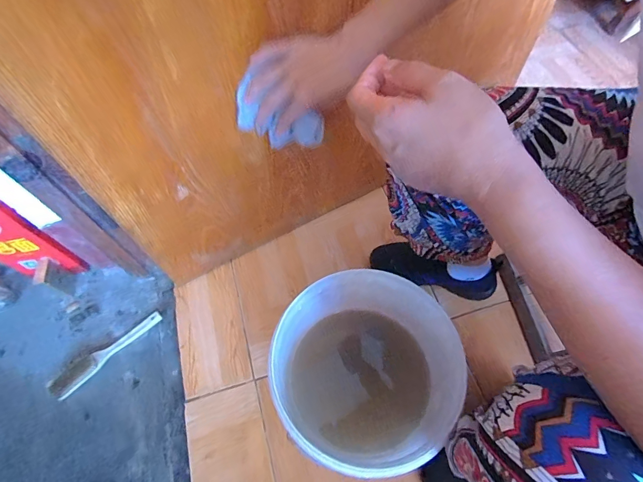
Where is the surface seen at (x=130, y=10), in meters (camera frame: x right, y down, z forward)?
(-0.195, -0.234, 0.366)

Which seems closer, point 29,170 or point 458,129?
point 458,129

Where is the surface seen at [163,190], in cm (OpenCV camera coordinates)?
(-24.3, -7.8, 55.4)

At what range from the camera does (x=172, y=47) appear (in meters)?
0.413

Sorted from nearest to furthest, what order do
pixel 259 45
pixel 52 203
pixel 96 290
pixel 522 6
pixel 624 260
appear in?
1. pixel 624 260
2. pixel 259 45
3. pixel 52 203
4. pixel 522 6
5. pixel 96 290

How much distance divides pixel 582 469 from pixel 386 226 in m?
0.641

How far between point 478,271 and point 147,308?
0.664 meters

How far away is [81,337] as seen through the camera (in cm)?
72.4

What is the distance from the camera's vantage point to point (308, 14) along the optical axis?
456mm

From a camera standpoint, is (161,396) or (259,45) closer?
(259,45)

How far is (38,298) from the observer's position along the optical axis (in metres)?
0.769

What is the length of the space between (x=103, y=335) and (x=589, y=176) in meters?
0.840

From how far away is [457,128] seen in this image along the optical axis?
214mm

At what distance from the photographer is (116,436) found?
0.648m

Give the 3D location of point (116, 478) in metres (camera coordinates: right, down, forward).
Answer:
(-0.351, 0.406, 0.616)

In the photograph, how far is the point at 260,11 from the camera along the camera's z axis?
42.7 cm

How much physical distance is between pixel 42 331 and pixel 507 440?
2.815ft

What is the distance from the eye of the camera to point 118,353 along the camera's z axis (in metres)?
0.702

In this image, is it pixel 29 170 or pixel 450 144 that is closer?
pixel 450 144

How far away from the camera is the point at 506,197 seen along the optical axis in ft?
0.677

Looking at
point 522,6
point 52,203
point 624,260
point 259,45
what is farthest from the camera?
point 522,6

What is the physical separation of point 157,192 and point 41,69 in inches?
8.53

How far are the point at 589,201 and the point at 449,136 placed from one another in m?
0.276
